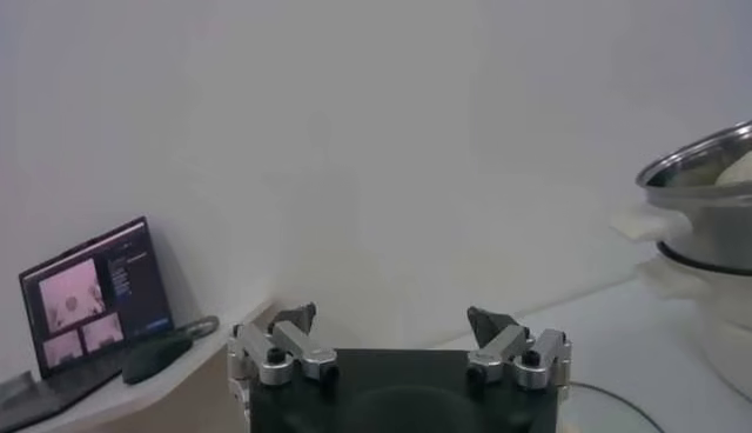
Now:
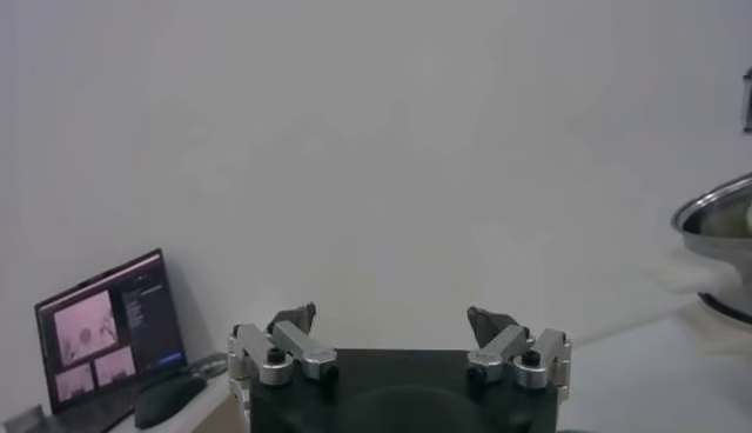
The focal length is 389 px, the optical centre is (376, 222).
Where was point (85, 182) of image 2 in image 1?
[64, 150]
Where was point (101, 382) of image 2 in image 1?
[90, 348]
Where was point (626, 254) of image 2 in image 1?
[600, 218]
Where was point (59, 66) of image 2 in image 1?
[30, 27]
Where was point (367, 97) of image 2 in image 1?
[349, 62]
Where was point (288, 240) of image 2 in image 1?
[272, 207]
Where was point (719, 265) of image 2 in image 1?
[673, 214]
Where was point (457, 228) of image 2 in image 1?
[438, 194]
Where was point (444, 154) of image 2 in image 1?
[426, 120]
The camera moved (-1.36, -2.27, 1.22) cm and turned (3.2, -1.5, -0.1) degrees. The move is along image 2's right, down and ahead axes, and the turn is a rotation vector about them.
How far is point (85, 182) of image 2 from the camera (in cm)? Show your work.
Same point in image 1: (64, 150)
Lens distortion: small
Corrected for the turn = (64, 150) rotated by (-3.2, 1.5, 0.1) degrees = (83, 173)
Shift in y = 173 - 182 = -9 px, too small to triangulate
Depth ~ 85.4 cm
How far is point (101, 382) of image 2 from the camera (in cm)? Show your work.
Same point in image 1: (90, 348)
Lens distortion: small
Corrected for the turn = (90, 348) rotated by (-3.2, 1.5, 0.1) degrees = (100, 369)
Shift in y = 369 - 382 = -13 px
Pixels from centre = 369 - 222 = 147 px
Depth = (focal length * move down - pixels from centre * move ahead) / shift = (389 * (-2.27) - 147 * 1.22) / (-13) = (-883.03 - 179.34) / (-13) = -1062.37 / (-13) = 81.7 cm
